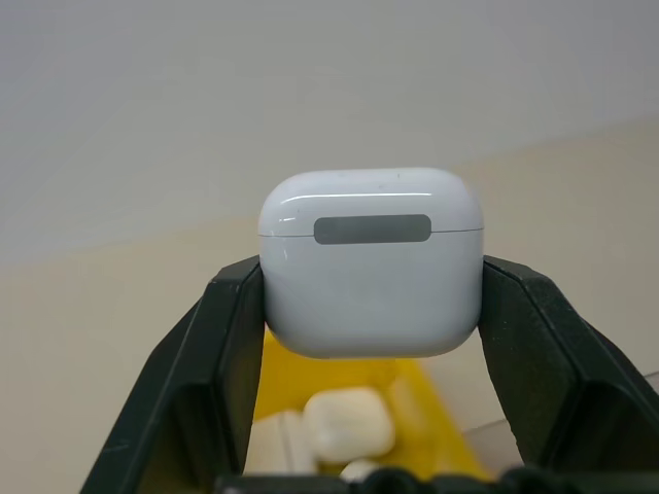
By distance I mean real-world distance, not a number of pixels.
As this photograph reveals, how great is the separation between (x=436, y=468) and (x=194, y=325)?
16.4cm

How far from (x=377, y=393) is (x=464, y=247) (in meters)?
0.161

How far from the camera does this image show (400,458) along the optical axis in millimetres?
200

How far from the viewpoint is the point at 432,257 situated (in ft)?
0.277

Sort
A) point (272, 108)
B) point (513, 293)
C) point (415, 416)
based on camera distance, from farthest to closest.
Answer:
1. point (272, 108)
2. point (415, 416)
3. point (513, 293)

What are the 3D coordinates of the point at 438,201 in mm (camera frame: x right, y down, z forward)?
(22, -10, 84)

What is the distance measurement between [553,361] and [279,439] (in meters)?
0.188

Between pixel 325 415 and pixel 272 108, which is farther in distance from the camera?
pixel 272 108

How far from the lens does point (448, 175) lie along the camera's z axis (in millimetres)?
87

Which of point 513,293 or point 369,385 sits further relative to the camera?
point 369,385

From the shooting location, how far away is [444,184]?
85mm

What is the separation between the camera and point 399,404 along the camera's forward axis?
0.709 ft

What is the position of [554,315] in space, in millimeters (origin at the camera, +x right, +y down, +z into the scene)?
(37, 11, 67)

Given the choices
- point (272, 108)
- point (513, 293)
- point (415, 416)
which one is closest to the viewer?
point (513, 293)

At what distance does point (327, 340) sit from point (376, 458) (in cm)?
14.7

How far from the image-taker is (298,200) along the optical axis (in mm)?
85

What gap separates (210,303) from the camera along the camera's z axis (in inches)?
2.89

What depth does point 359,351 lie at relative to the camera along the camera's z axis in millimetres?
90

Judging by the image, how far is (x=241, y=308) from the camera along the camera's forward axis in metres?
0.075

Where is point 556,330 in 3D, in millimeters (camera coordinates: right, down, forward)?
(36, 13, 64)

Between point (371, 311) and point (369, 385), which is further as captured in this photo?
point (369, 385)

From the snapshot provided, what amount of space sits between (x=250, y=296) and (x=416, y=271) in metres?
0.035

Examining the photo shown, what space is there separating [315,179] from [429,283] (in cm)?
3.3
